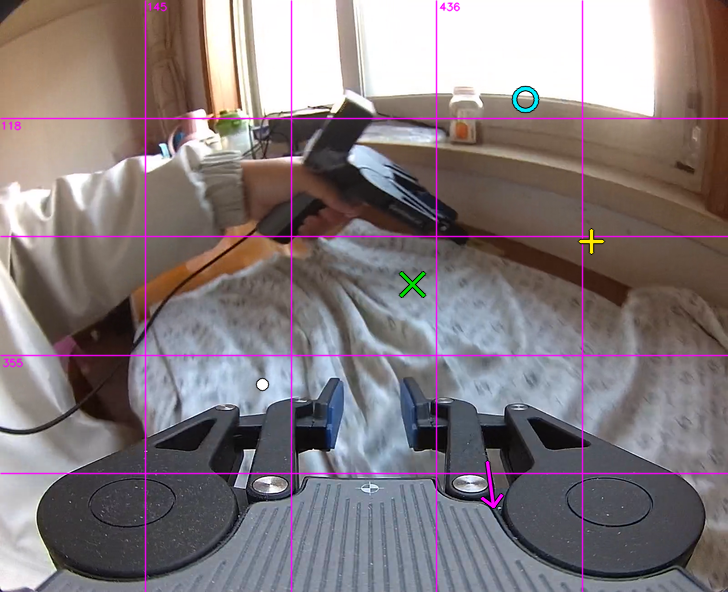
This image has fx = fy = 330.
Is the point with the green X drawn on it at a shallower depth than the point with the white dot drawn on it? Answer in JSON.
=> {"estimate": false}
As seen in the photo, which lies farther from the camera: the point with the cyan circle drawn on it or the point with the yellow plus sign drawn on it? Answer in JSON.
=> {"estimate": "point with the cyan circle drawn on it"}
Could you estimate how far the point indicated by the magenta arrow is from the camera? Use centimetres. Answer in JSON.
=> {"estimate_cm": 5.4}
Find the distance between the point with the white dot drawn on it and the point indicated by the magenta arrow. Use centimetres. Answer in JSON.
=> {"estimate_cm": 20.0}
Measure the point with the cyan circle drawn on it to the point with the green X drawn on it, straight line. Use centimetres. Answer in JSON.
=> {"estimate_cm": 33.4}
